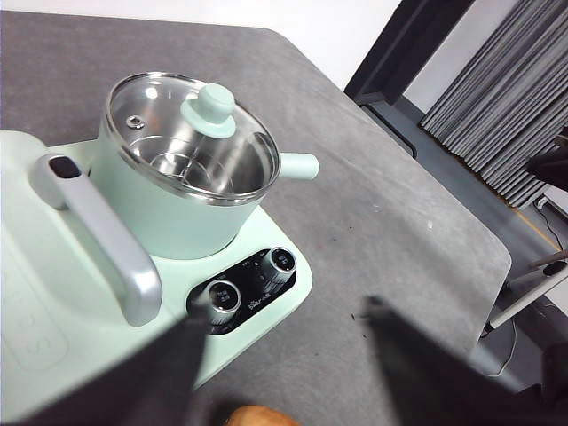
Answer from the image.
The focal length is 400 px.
Operator: To center the gripper on the lid, go left or right?
Robot: left
Operator: For the hand to aim right at the lid, up or down according to its camera?
Robot: up
Operator: How far is the lid beyond where the jaws currently end, along the gripper axis in millimeters?
Robot: 257
